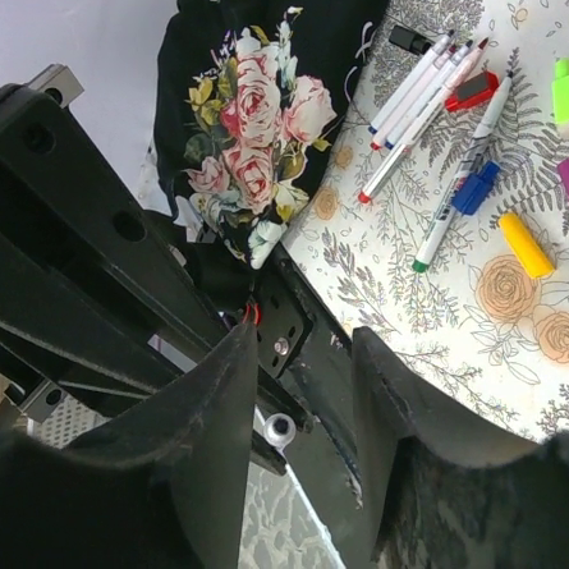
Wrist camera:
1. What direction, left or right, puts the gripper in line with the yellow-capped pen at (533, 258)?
right
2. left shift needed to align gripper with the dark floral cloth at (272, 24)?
yes
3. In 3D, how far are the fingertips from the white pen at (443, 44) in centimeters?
27.9 centimeters
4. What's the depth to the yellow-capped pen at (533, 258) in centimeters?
30.0 centimeters
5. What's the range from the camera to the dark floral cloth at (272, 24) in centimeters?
46.1 centimeters
